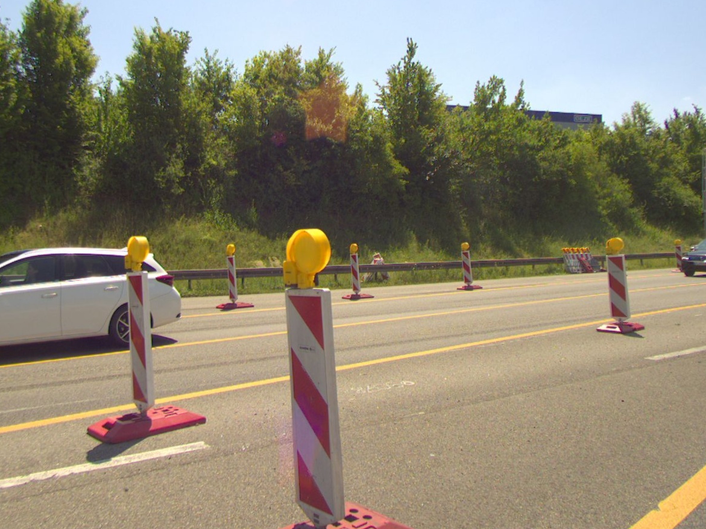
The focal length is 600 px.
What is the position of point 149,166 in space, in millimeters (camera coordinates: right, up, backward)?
(-8786, 4059, -24834)

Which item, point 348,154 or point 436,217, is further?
point 436,217

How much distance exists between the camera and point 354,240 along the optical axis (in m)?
29.3

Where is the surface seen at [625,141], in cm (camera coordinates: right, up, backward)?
(2226, 989, -5269)

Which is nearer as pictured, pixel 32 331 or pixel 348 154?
pixel 32 331

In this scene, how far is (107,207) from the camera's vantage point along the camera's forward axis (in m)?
23.5

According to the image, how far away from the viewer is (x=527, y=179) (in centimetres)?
4015

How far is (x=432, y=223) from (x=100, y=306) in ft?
87.3

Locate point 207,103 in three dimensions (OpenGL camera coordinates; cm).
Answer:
(-745, 791, -2951)

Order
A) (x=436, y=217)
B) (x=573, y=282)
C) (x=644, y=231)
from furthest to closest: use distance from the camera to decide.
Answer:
(x=644, y=231) → (x=436, y=217) → (x=573, y=282)

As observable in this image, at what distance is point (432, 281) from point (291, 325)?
1422 centimetres

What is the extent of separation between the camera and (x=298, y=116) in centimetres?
2962

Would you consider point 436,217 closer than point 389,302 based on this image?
No

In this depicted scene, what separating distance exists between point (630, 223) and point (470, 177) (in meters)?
15.3

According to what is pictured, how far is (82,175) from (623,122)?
168 feet

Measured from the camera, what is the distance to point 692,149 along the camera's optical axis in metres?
58.8

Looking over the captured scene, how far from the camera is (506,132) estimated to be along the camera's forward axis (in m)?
39.3

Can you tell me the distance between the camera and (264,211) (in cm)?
2856

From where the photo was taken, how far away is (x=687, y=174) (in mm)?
56829

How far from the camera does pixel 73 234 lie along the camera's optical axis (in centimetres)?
2146

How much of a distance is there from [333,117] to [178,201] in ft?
32.1

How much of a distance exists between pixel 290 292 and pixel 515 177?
79.5 feet

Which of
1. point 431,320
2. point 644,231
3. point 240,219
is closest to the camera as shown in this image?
point 431,320
